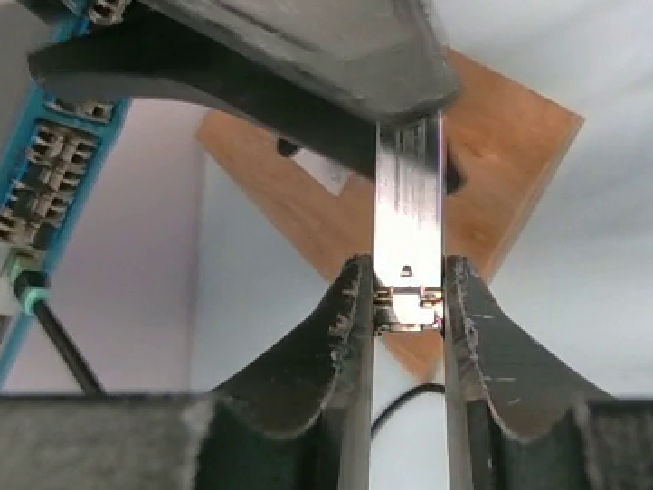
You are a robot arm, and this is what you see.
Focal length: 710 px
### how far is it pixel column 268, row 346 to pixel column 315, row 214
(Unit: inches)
5.1 in.

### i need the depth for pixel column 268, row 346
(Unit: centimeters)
66.0 cm.

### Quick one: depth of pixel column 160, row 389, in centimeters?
73.4 cm.

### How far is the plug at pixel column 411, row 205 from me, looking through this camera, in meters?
0.139 m.

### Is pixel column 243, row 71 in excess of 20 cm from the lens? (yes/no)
No.

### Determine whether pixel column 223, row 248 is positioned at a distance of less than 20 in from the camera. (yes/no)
No.

